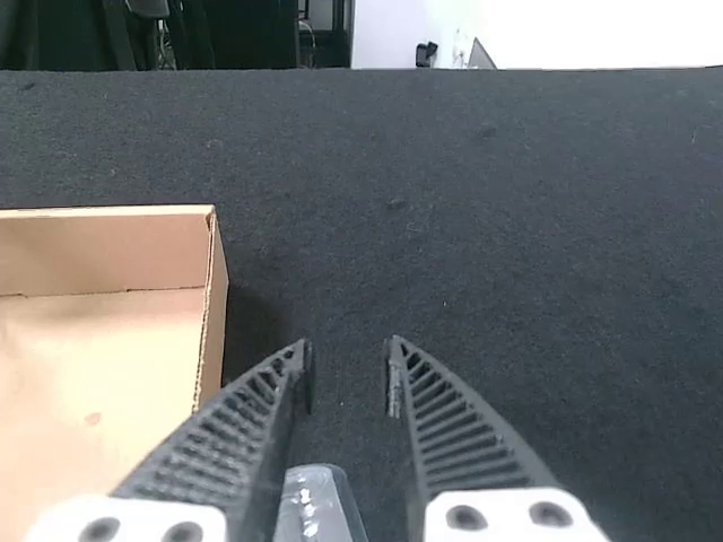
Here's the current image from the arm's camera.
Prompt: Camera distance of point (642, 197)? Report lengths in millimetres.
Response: Approx. 338 millimetres

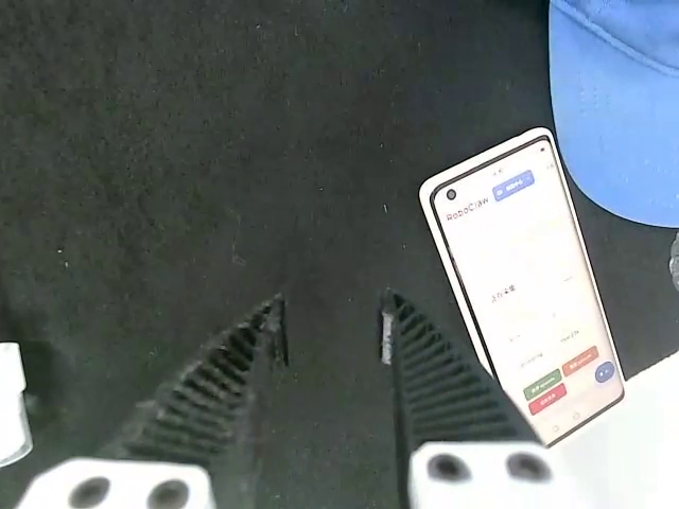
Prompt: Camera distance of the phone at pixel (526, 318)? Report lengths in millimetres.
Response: Approx. 252 millimetres

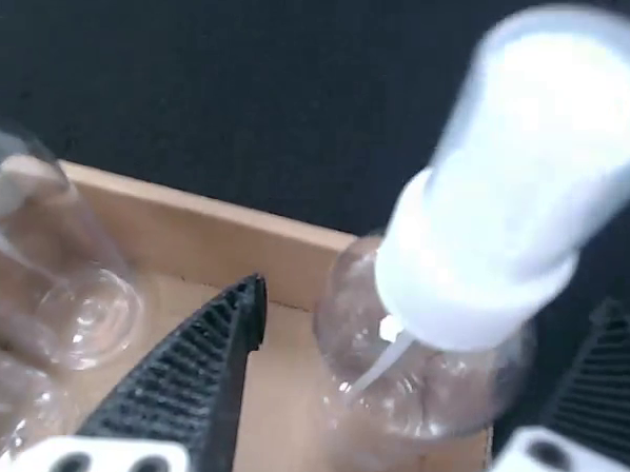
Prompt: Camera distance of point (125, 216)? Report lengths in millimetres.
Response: Approx. 168 millimetres

